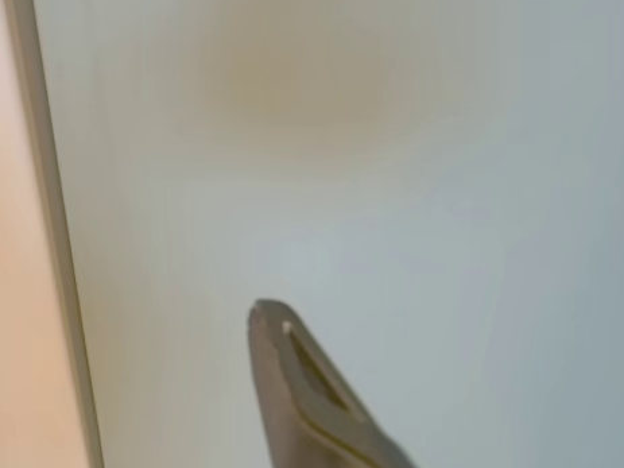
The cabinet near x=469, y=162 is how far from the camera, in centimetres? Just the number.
34.7
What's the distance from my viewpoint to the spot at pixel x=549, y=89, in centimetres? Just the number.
33.3
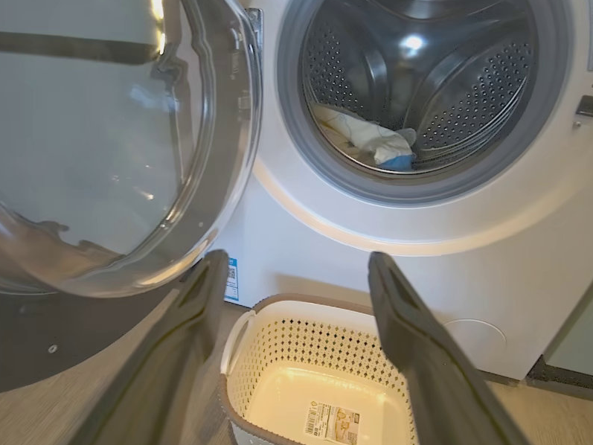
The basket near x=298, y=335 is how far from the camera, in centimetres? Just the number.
62.9
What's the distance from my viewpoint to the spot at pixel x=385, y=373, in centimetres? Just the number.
61.3
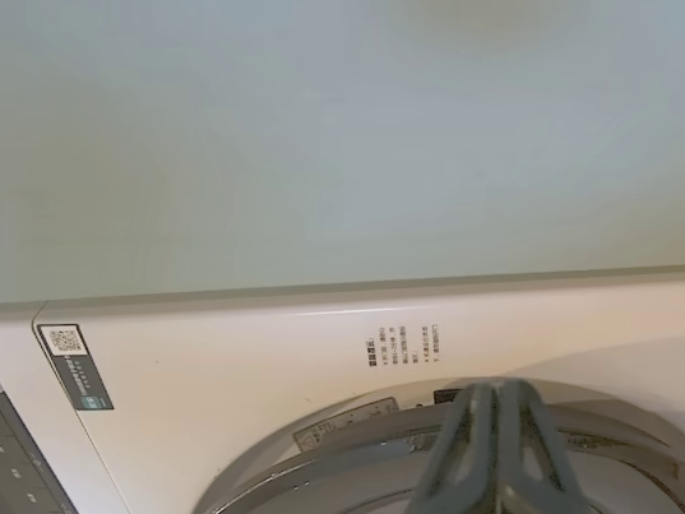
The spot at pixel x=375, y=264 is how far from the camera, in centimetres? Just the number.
35.9
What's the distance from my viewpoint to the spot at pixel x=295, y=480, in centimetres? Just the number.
37.8
